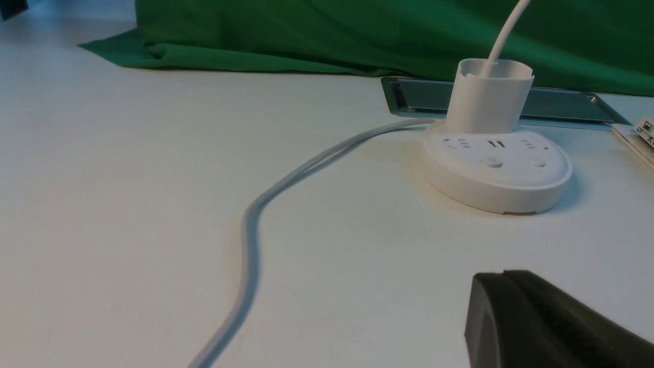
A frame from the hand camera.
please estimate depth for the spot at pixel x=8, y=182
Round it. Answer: about 38 centimetres
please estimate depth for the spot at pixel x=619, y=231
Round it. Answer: about 39 centimetres
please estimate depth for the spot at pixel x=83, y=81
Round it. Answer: about 55 centimetres
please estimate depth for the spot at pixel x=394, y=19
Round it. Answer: about 58 centimetres
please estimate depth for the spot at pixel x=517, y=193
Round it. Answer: about 39 centimetres
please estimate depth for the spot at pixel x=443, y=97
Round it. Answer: about 58 centimetres
